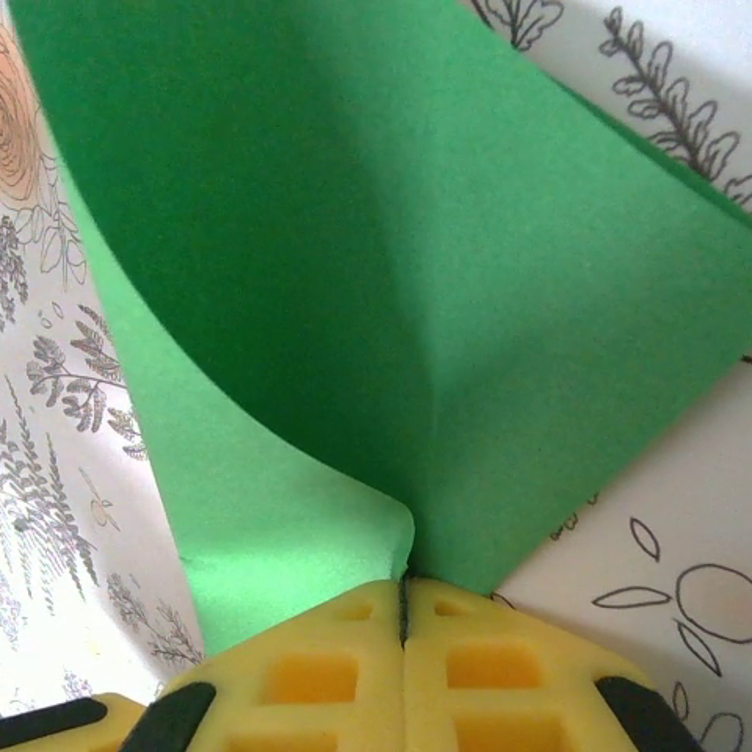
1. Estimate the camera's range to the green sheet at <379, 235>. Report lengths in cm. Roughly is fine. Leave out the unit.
8
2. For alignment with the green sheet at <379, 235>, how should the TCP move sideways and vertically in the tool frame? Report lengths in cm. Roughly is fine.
left 0, up 6
